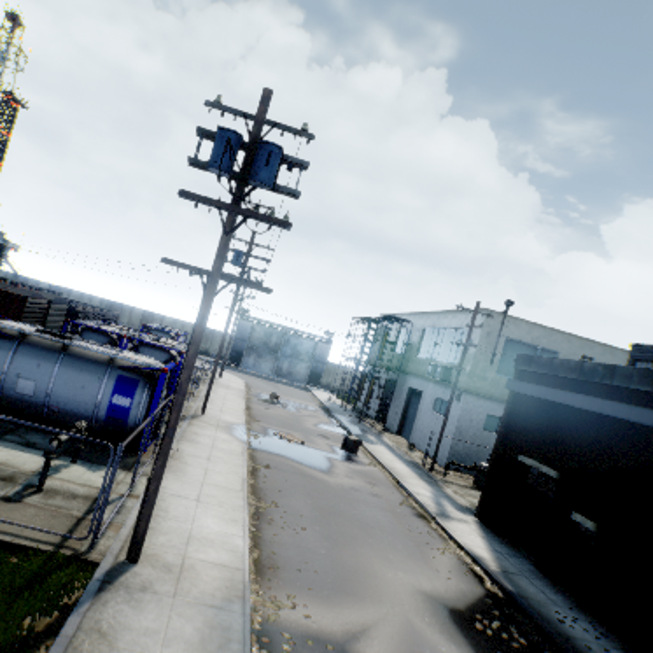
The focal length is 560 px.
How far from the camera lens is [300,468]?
2435cm

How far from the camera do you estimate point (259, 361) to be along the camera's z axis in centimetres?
6681

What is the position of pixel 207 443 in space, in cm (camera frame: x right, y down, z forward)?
(-497, 491, 2294)

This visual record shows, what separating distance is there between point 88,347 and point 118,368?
1.26m

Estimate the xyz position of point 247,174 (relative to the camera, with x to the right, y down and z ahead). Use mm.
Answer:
(-1616, -3062, 11321)

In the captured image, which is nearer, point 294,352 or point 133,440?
point 133,440

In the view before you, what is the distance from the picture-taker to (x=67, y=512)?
1243 cm

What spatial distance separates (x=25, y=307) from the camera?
27.2 m

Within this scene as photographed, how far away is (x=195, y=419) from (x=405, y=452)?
1519 centimetres

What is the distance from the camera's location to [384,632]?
11.8m

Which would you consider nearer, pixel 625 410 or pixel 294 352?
pixel 625 410

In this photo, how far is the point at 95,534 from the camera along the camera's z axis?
1100 centimetres

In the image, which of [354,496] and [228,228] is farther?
[354,496]

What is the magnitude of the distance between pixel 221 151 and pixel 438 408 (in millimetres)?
30197

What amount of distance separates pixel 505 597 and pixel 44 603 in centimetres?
1234

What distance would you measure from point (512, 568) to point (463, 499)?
854 cm

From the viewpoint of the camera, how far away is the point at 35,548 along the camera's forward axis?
10470 millimetres

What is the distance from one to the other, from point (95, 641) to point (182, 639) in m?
1.41

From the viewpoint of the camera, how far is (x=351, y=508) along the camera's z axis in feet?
67.0

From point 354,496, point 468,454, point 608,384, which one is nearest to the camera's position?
point 608,384

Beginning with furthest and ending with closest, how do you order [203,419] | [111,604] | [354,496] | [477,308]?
1. [477,308]
2. [203,419]
3. [354,496]
4. [111,604]

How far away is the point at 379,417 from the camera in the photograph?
50.8m

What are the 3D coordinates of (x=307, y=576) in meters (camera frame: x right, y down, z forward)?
(-0.48, 6.04, 13.39)
